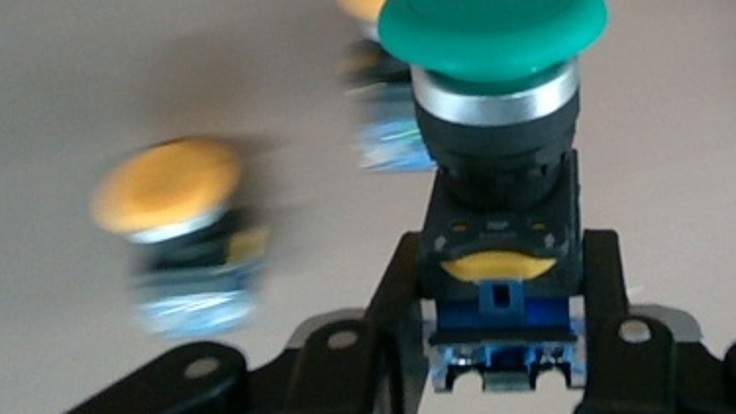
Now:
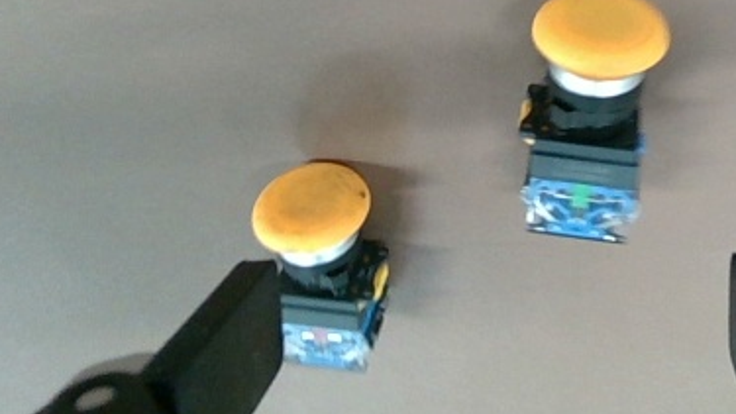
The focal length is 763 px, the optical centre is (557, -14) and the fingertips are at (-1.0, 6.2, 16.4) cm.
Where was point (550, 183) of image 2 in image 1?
[390, 122]
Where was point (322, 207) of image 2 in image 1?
[181, 185]
